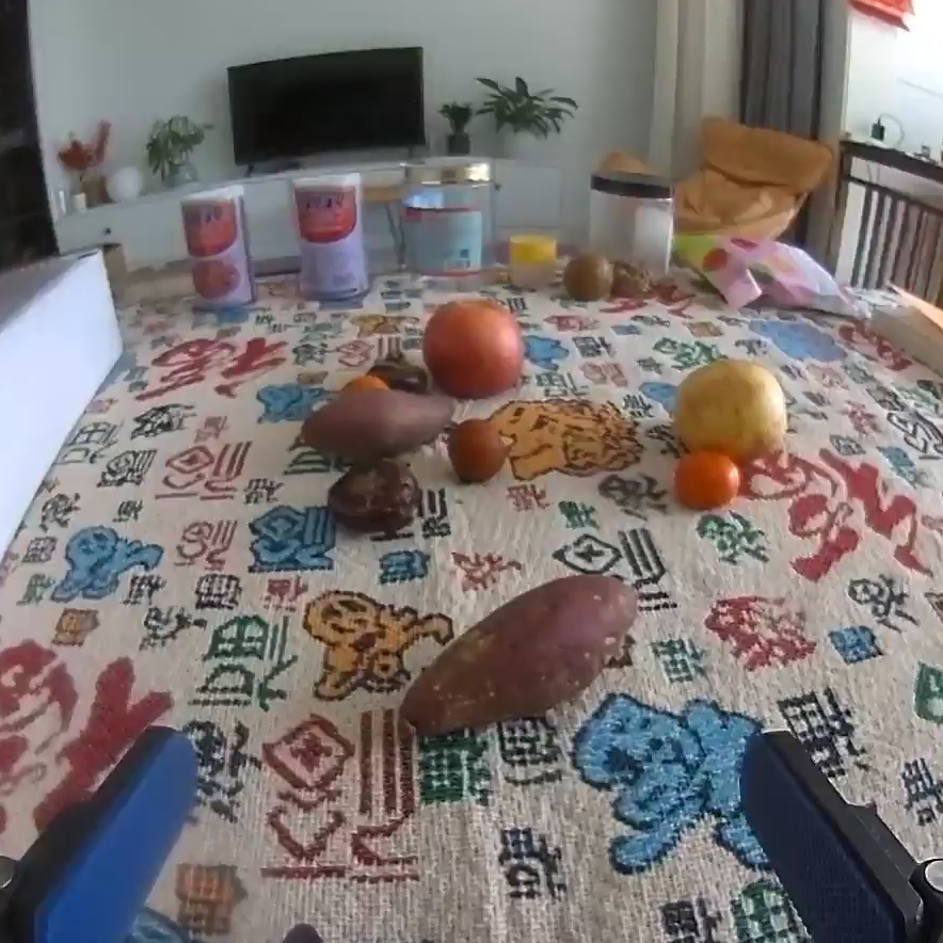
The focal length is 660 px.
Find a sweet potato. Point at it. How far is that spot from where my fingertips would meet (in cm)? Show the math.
Where the fingertips would meet: at (462, 717), depth ≈ 13.1 cm
Sweet potato: at (540, 646), depth ≈ 21.1 cm
Ahead = object depth − fingertip depth = 21.1 − 13.1 = 8.0 cm
Right of the fingertips ≈ 2.5 cm
Down from the fingertips ≈ -0.2 cm
Total distance = √(ahead² + right² + down²) = √(8.0² + 2.5² + (-0.2)²) = 8.4 cm
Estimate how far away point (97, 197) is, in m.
2.472
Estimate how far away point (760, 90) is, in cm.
207.5
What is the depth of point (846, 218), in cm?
196.3
